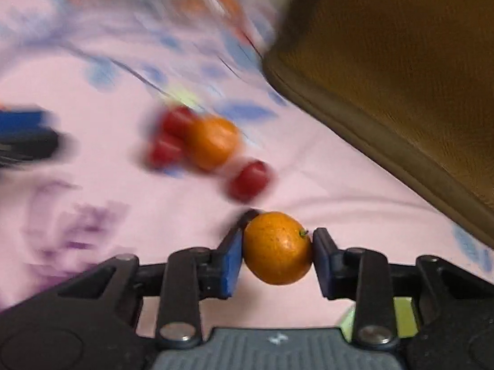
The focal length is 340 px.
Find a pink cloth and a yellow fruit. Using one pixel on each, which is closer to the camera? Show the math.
Pink cloth: at (3, 42), depth ≈ 26.2 cm
Yellow fruit: at (277, 246), depth ≈ 12.8 cm
Compare the depths: 12.8 < 26.2
Answer: yellow fruit
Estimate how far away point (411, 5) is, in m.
0.28
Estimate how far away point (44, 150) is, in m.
0.15
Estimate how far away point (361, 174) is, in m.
0.29
